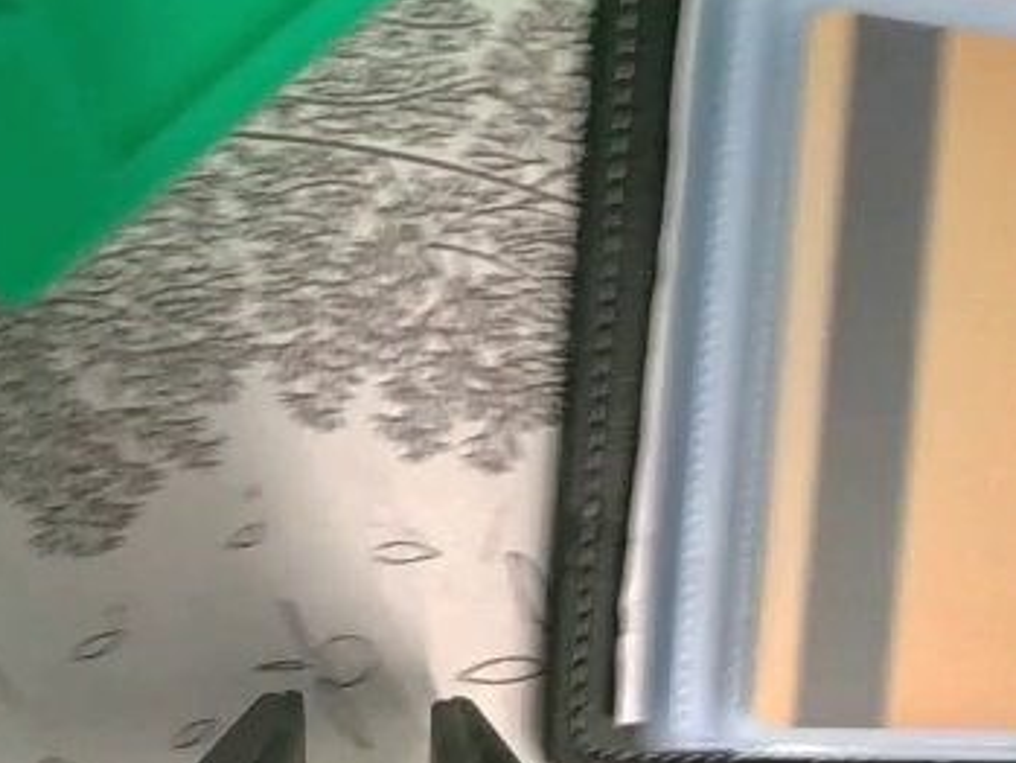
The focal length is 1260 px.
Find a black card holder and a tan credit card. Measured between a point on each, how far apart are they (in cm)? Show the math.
Black card holder: pixel (598, 746), depth ≈ 15.7 cm
Tan credit card: pixel (991, 149), depth ≈ 15.2 cm
Offset in the image plane ≈ 8.8 cm
Depth offset = 15.7 - 15.2 = 0.5 cm
Straight-line distance = √(offset in the image plane² + depth offset²) = √(8.8² + 0.5²) = 8.8 cm
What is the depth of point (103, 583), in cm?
14.4
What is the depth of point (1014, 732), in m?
0.16
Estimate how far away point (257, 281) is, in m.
0.14
